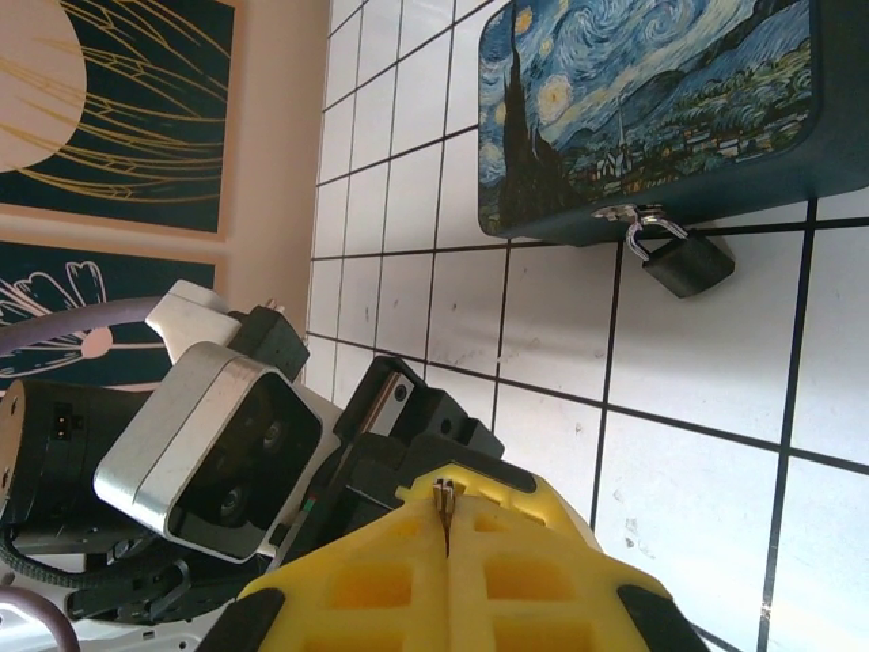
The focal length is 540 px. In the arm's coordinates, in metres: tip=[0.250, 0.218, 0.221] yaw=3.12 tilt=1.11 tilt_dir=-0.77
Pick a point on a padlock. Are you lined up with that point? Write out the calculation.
Padlock: pixel (689, 262)
Spot straight below the gripper: right of the picture
Offset right in the picture ≈ -0.055 m
Offset up in the picture ≈ 0.095 m
Picture right, in the arm's axes = (cos(yaw), sin(yaw)) = (cos(3.12), sin(3.12)) = (-1.000, 0.022)
Picture up, in the arm's axes = (-sin(yaw), cos(yaw)) = (-0.022, -1.000)
Move = offset right × picture right + offset up × picture up = -0.055 × (-1.000, 0.022) + 0.095 × (-0.022, -1.000) = (0.053, -0.096) m
Target = tip + move = (0.250, 0.218) + (0.053, -0.096) = (0.303, 0.122) m
Distance to move = √(0.053² + (-0.096)²) = 0.110 m
Lined up (within 0.02 m)? 0.110 ≥ 0.02, so no
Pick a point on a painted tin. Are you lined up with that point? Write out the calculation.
Painted tin: pixel (652, 109)
Spot straight below the gripper: right of the picture
Offset right in the picture ≈ -0.031 m
Offset up in the picture ≈ 0.144 m
Picture right, in the arm's axes = (cos(yaw), sin(yaw)) = (cos(3.12), sin(3.12)) = (-1.000, 0.022)
Picture up, in the arm's axes = (-sin(yaw), cos(yaw)) = (-0.022, -1.000)
Move = offset right × picture right + offset up × picture up = -0.031 × (-1.000, 0.022) + 0.144 × (-0.022, -1.000) = (0.028, -0.145) m
Target = tip + move = (0.250, 0.218) + (0.028, -0.145) = (0.278, 0.073) m
Distance to move = √(0.028² + (-0.145)²) = 0.148 m
Lined up (within 0.02 m)? 0.148 ≥ 0.02, so no
